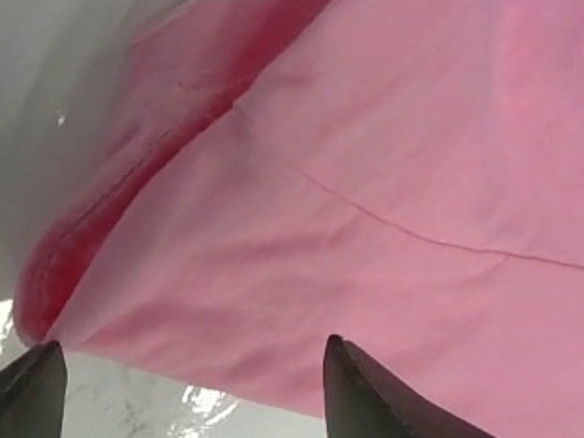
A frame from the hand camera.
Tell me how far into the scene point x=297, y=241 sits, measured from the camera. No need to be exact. 0.19 m or so.
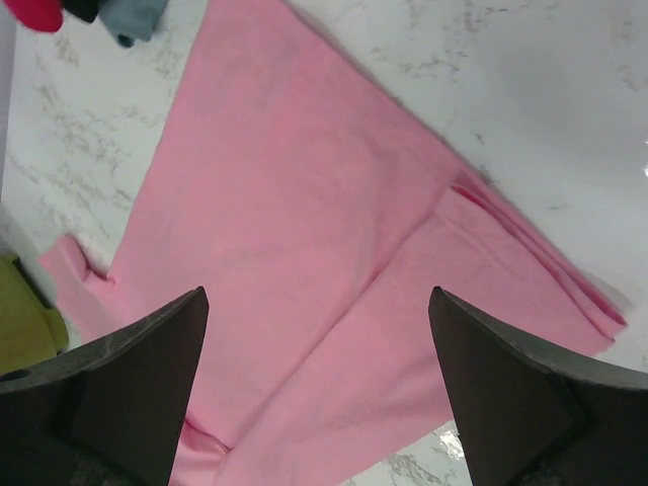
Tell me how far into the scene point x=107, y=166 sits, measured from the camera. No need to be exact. 0.45 m or so.
